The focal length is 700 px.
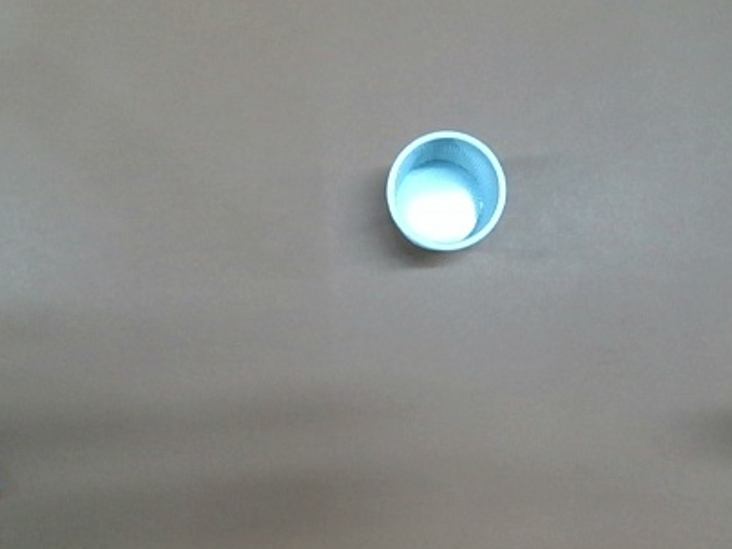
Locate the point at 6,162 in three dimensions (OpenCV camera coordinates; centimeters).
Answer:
(-32.7, -10.1, 65.8)

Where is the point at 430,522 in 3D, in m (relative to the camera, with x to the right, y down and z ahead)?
(0.059, 0.226, 0.622)

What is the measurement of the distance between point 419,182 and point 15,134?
0.370 metres

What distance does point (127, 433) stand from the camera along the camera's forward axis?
643 mm

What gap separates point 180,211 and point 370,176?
0.573ft

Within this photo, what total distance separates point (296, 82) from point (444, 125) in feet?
0.453

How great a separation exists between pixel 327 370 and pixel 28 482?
30.0cm

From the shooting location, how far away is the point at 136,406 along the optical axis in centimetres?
64.3

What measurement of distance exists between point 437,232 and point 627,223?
0.169 m

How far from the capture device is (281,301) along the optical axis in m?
0.637

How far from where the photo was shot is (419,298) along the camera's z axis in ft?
2.064

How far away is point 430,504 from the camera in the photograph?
2.042 ft

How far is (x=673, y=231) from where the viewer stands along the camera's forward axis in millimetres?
616

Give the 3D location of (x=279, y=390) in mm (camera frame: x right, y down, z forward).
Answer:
(-78, 106, 635)

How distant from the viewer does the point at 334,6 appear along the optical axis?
64.2 cm

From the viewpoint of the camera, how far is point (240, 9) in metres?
0.647

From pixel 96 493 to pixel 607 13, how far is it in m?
0.633

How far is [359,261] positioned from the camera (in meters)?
0.634
